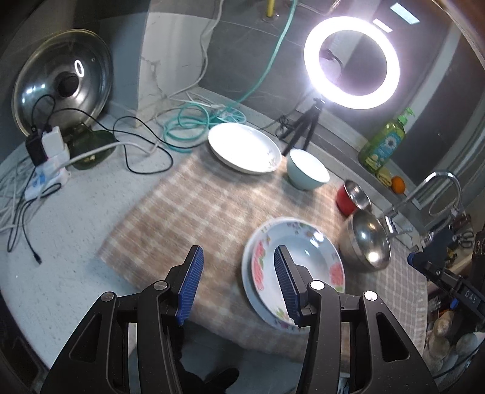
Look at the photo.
Tell me how wide the white bowl at (307, 174) is. Probably around 96 millimetres.
How far into the scene is the steel bowl at (369, 234), counting from the camera? 350 millimetres.
